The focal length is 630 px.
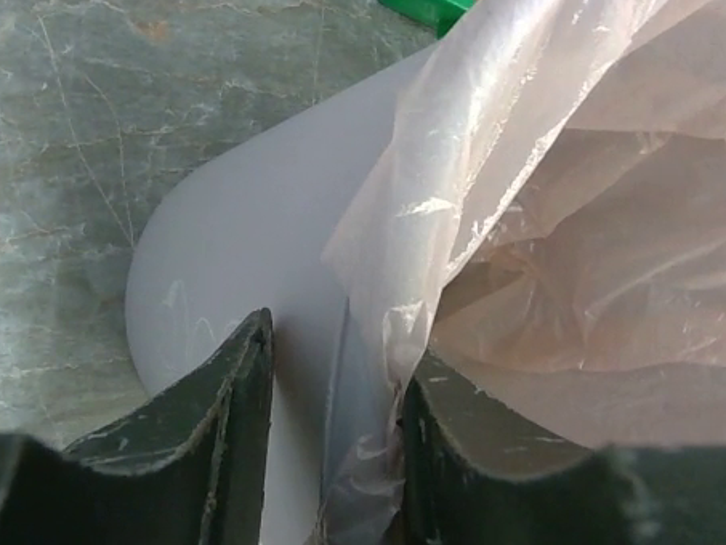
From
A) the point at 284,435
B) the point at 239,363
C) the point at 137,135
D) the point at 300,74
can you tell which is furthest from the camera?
the point at 300,74

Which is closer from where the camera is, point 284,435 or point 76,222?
point 284,435

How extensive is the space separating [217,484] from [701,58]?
19.0 centimetres

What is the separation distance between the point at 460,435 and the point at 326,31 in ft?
1.20

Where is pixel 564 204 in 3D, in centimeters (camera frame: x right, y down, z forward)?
(8.5, -2.9, 26.9)

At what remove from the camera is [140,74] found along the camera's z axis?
1.096 feet

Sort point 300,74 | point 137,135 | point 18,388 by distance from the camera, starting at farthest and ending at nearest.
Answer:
point 300,74
point 137,135
point 18,388

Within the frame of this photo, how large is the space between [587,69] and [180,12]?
280 millimetres

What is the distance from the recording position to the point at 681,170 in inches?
9.68

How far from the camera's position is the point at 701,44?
0.18 metres

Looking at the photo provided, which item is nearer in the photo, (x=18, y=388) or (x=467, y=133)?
(x=467, y=133)

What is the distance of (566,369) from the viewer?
0.31 metres

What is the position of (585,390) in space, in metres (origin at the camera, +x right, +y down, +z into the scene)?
(0.103, 0.054, 0.299)

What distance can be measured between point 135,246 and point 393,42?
22.4 cm

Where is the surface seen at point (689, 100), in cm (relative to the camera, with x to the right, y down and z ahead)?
(10.9, -5.7, 21.0)

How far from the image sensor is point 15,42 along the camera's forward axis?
0.30m

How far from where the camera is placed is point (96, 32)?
1.049ft

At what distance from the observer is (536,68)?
0.426ft

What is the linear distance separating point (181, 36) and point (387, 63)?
14.3cm

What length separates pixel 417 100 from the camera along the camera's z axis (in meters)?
0.12

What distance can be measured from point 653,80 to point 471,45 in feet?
0.36

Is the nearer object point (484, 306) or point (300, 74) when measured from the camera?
point (484, 306)

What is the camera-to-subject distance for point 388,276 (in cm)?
10.9
